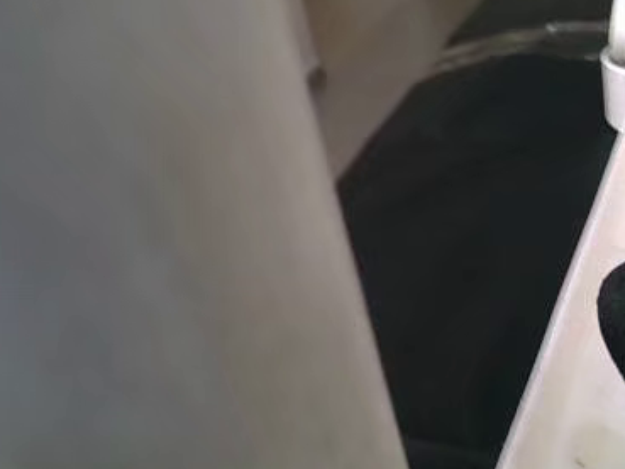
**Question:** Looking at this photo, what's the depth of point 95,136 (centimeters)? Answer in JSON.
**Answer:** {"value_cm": 8.0}

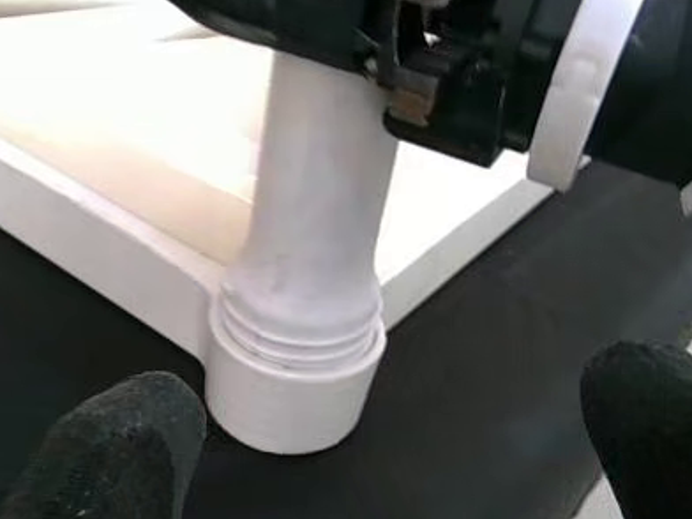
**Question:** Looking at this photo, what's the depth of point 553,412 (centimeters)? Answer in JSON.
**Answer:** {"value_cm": 30.7}

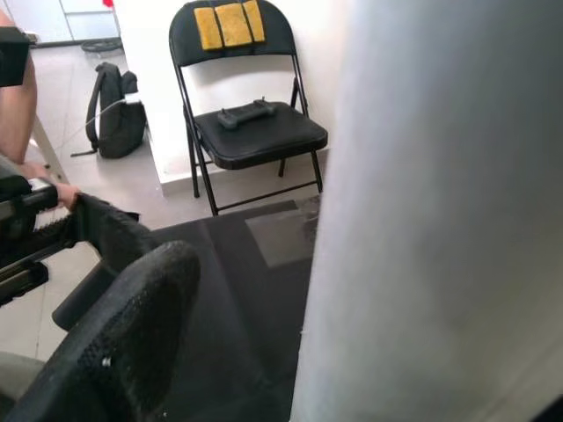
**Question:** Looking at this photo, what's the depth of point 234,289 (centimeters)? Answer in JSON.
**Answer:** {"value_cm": 28.4}

